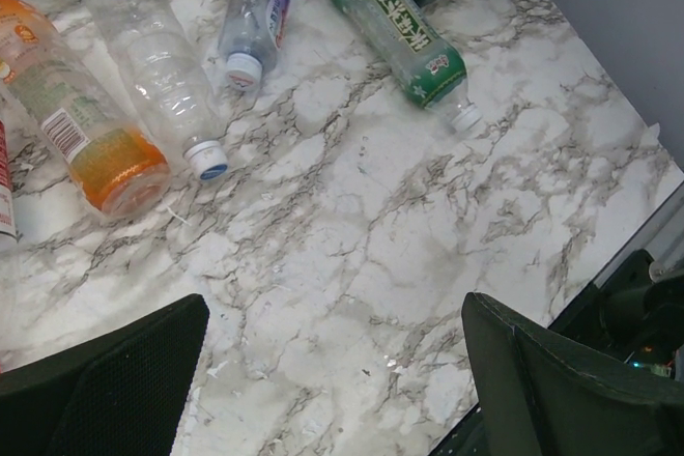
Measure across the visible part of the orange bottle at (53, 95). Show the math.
True size ~ 5.3 cm
Edge pixels: (30, 116), (85, 69)
Apparent size = sqrt((85 - 30)**2 + (116 - 69)**2) = 72 px
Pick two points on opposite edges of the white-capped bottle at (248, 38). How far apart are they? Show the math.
True size ~ 5.4 cm
Edge pixels: (221, 33), (280, 44)
Apparent size = sqrt((280 - 221)**2 + (44 - 33)**2) = 60 px
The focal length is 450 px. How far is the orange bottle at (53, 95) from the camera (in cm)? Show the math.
Distance from the camera = focal length * true size / apparent size = 450 * 5.3 / 72 = 33.1 cm
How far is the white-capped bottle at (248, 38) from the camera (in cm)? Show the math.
Distance from the camera = focal length * true size / apparent size = 450 * 5.4 / 60 = 40.5 cm
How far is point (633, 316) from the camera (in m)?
0.448
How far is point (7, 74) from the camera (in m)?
0.320
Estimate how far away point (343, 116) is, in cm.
46.2
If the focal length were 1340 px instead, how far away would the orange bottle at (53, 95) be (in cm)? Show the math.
Distance from the camera = focal length * true size / apparent size = 1340 * 5.3 / 72 = 98.6 cm
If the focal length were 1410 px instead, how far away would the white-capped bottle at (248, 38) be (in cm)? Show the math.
Distance from the camera = focal length * true size / apparent size = 1410 * 5.4 / 60 = 126.9 cm
